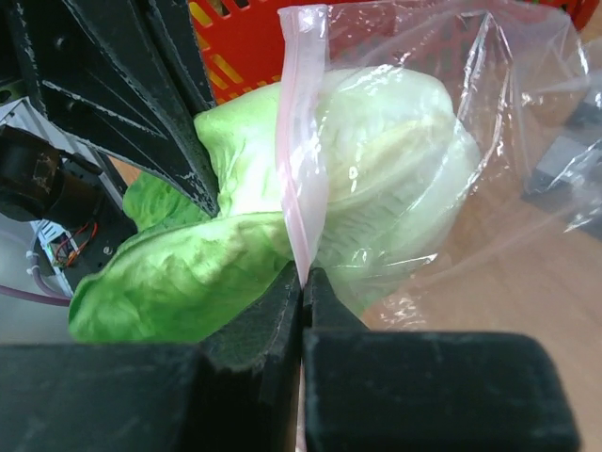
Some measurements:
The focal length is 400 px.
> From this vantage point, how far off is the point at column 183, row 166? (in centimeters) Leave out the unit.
16.2
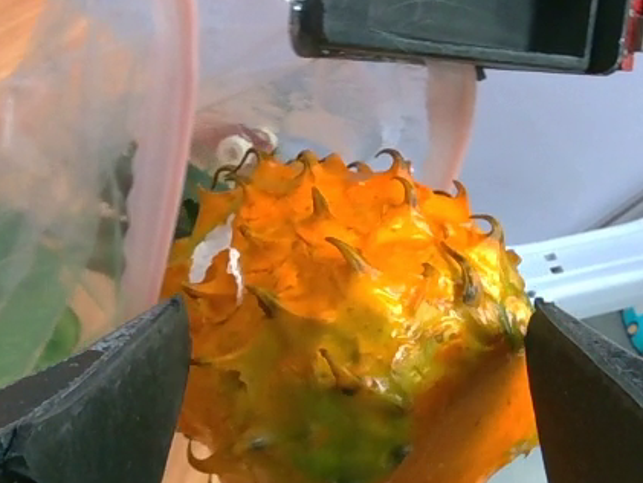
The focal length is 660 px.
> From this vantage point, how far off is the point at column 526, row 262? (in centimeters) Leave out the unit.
43.5
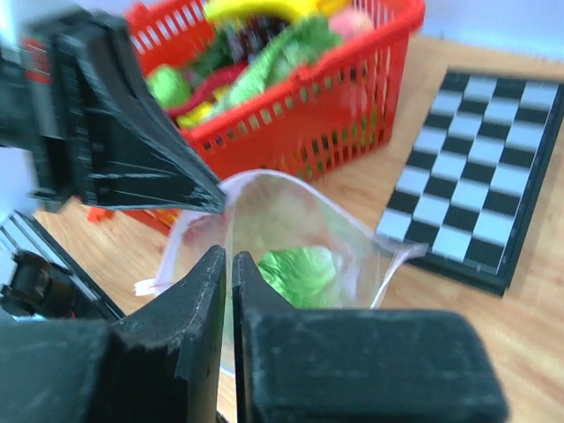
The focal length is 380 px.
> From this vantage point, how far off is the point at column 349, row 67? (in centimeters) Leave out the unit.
42.5
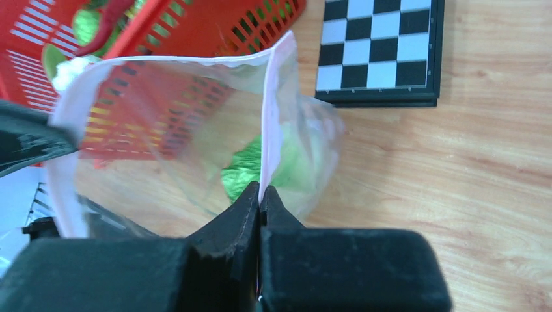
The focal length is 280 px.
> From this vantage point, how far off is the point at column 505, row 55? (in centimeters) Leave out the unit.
34.5
